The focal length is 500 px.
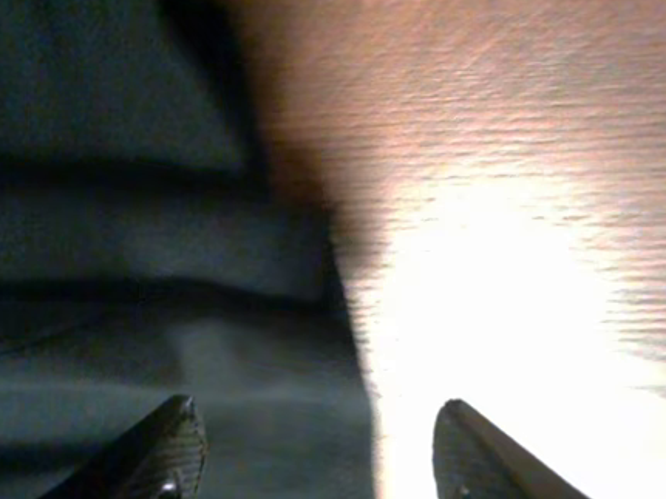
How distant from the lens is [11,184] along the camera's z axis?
0.10 metres

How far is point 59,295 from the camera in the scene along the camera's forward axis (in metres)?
0.11

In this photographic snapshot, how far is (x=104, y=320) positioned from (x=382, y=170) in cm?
7.2

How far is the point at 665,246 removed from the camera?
0.12 meters

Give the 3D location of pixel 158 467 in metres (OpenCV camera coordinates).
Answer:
(-0.026, 0.033, 0.075)

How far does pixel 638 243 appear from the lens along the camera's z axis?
12.0 cm

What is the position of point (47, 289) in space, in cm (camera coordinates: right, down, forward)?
(-6.5, 0.9, 11.1)

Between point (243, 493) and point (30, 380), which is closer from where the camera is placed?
point (30, 380)

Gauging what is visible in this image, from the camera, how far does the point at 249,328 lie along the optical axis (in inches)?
4.64

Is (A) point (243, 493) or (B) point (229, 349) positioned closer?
(B) point (229, 349)

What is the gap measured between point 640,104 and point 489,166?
3.3 centimetres

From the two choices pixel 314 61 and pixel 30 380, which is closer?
pixel 314 61

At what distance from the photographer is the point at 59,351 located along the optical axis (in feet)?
0.38

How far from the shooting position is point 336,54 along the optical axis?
0.315 feet

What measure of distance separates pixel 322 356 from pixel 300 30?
0.07 meters

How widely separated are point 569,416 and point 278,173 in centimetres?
10.6

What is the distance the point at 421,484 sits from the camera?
14.9cm

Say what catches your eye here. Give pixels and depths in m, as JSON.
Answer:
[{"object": "table", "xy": [524, 274], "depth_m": 0.121}]
